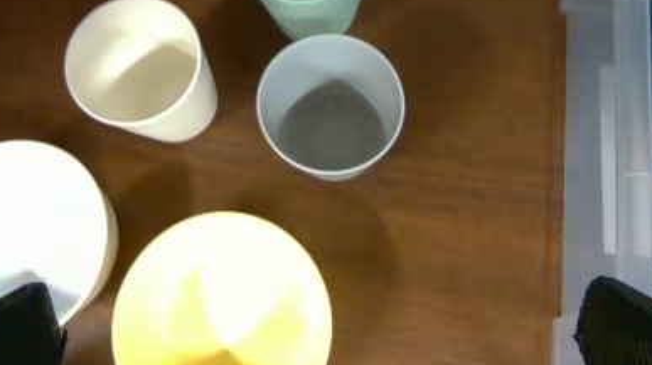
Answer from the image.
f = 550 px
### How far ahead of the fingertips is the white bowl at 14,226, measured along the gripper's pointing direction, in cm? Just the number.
22.3

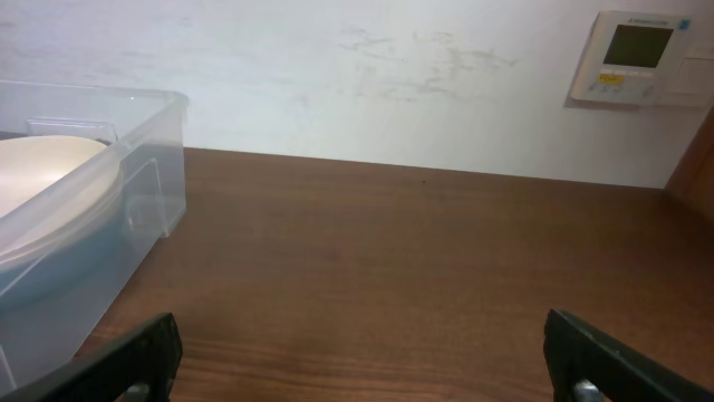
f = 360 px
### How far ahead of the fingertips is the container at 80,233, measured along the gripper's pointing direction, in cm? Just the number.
14.9

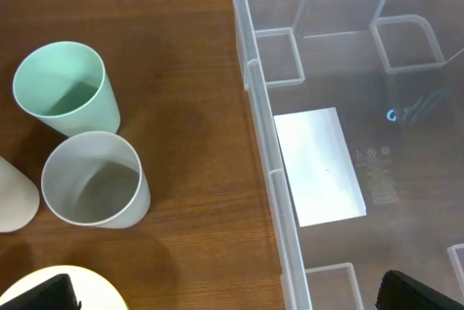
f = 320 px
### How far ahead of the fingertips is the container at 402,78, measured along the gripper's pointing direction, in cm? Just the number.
31.7

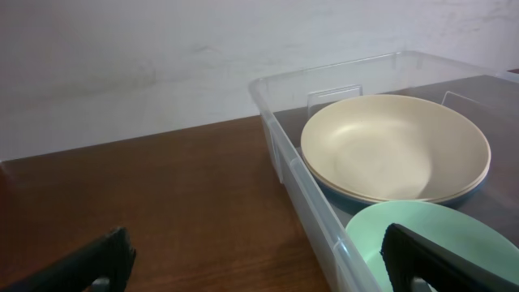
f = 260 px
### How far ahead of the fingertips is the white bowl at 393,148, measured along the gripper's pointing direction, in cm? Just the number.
25.9

